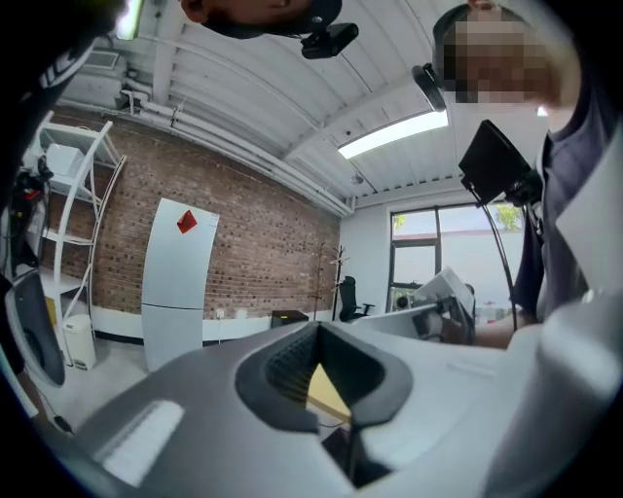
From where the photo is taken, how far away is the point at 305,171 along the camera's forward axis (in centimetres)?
232.1

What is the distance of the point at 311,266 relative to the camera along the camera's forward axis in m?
2.685

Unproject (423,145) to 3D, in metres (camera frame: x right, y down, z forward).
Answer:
(1.412, -1.364, 1.425)

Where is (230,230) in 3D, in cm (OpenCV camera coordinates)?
(-108.6, -24.1, 169.4)

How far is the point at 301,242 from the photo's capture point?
252.5 centimetres

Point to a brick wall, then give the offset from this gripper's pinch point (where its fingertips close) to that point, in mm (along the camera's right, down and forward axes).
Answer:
[263, 243], offset (-761, -131, 1911)

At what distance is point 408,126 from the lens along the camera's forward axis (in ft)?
3.236

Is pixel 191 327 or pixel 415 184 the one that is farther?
pixel 415 184

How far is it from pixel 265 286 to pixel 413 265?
2529 millimetres

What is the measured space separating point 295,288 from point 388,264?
1.750 meters

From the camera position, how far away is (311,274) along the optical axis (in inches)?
104.57

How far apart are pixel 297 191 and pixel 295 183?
0.278 meters

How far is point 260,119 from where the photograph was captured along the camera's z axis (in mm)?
1372

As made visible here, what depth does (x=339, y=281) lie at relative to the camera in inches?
110.02

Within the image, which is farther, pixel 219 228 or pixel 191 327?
pixel 219 228

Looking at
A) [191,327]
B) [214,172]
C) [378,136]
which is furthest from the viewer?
[214,172]

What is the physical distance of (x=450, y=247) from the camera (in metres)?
1.970

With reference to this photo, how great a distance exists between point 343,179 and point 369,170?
20.00 inches

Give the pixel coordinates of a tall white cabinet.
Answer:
(175, 282)
